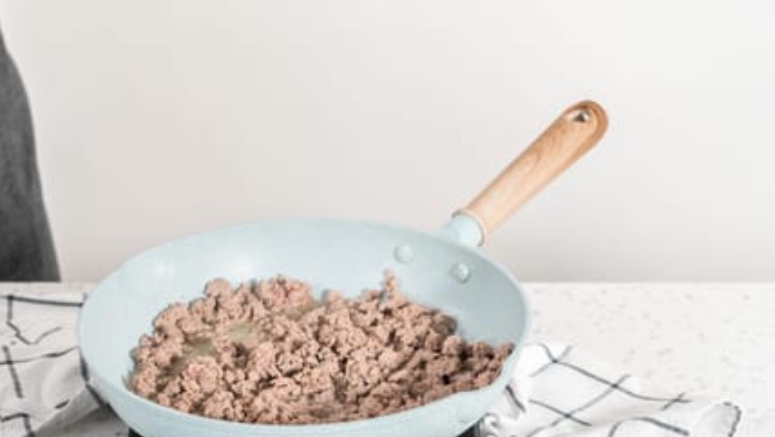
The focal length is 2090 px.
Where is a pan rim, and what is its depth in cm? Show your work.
Position in the image: (328, 423)
Endpoints: (82, 354), (527, 332)
Apparent size = √((527 − 82)² + (354 − 332)²) = 446 px
Actual size ≈ 25.8 cm
Distance = focal length × actual size ÷ apparent size = 2090 × 25.8 ÷ 446 = 120.9 cm
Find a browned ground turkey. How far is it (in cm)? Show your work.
Position in the image: (306, 356)
Endpoints: (133, 352), (509, 352)
Apparent size = 509 − 133 = 376 px
Actual size ≈ 24.2 cm
Distance = focal length × actual size ÷ apparent size = 2090 × 24.2 ÷ 376 = 134.5 cm
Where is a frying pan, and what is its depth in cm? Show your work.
Position in the image: (346, 272)
Endpoints: (107, 399), (603, 131)
Apparent size = √((603 − 107)² + (399 − 131)²) = 564 px
Actual size ≈ 37.6 cm
Distance = focal length × actual size ÷ apparent size = 2090 × 37.6 ÷ 564 = 139.3 cm
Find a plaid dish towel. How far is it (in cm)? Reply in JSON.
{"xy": [527, 436], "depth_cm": 139.9}
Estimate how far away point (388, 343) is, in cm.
137.1
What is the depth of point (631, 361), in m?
1.516
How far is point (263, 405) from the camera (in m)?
1.287
